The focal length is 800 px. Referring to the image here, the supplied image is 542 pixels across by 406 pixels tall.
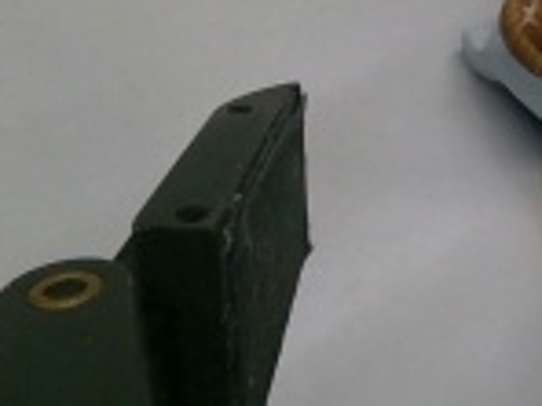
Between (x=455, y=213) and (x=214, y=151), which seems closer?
(x=214, y=151)

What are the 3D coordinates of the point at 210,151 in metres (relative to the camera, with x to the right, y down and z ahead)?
(-0.006, -0.006, 0.092)

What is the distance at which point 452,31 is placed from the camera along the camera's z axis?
0.668ft

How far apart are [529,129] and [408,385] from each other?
0.07 m

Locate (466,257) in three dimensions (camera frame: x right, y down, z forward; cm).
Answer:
(4.5, 1.3, 18.1)

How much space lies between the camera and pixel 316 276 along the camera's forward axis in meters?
0.18

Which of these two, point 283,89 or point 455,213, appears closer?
point 283,89

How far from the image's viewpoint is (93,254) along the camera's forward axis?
17.5 cm

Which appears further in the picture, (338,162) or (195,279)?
(338,162)

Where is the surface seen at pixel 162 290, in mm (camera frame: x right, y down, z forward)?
(-10, 8, 79)

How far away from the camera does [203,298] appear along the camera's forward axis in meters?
0.08

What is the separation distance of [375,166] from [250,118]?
0.09 metres

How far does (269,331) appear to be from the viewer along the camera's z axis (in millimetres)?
92

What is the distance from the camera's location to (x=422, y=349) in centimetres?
17.3

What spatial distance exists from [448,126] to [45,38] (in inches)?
3.82

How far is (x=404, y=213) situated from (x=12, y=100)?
0.297 feet

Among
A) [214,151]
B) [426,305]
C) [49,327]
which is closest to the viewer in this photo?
[49,327]

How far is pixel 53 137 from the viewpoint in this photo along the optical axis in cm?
18.5

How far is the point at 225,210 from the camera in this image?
0.08 meters

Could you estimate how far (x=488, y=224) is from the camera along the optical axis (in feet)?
0.61

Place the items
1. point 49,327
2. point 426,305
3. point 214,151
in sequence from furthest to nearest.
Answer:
point 426,305 > point 214,151 > point 49,327

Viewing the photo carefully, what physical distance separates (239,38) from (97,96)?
3.6cm
